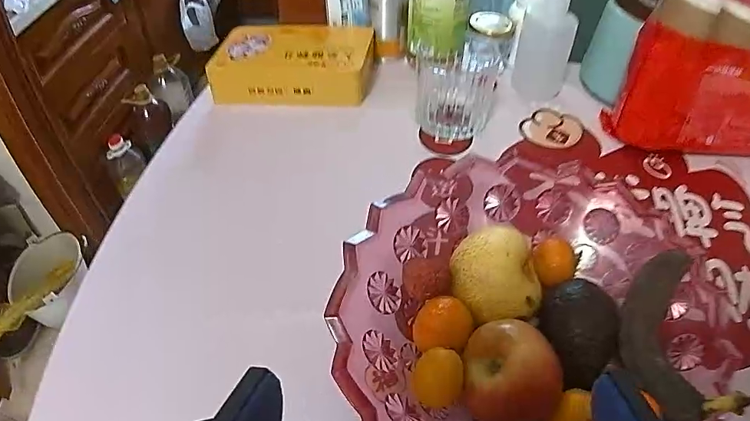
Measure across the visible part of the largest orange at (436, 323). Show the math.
Real size ≈ 3.8 cm
Endpoints: (413, 325), (473, 322)
Apparent size = √((473 − 413)² + (325 − 322)²) = 60 px
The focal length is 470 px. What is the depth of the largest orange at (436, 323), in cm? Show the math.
Distance = focal length × real size / apparent size = 470 × 3.8 / 60 = 29.8 cm
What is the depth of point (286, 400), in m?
0.305
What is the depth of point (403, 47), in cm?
54.0
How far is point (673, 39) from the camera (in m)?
0.384
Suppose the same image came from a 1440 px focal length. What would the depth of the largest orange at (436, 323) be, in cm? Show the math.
Distance = focal length × real size / apparent size = 1440 × 3.8 / 60 = 91.2 cm
